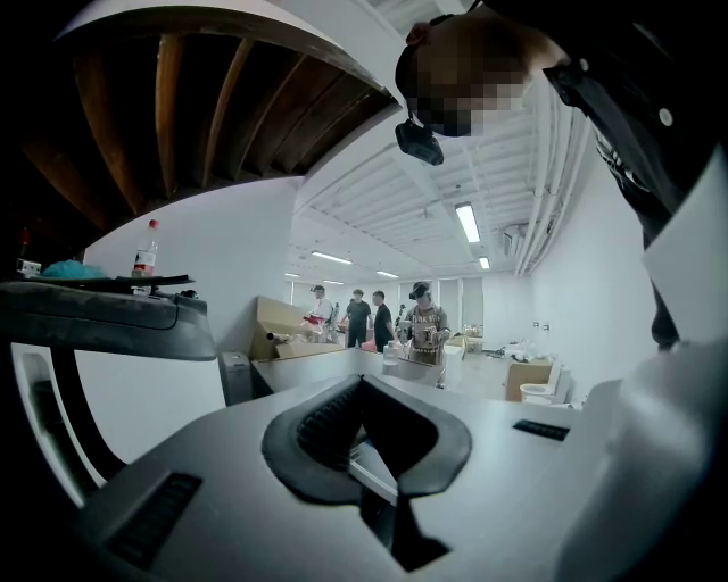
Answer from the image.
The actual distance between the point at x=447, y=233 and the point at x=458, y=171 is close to 1.69 m.
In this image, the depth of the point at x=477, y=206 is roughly 2.02 m.
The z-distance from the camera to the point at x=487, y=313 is 4.44 m.
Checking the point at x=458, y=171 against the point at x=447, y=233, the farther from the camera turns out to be the point at x=447, y=233.
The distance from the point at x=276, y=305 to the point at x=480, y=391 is 3.42 m.
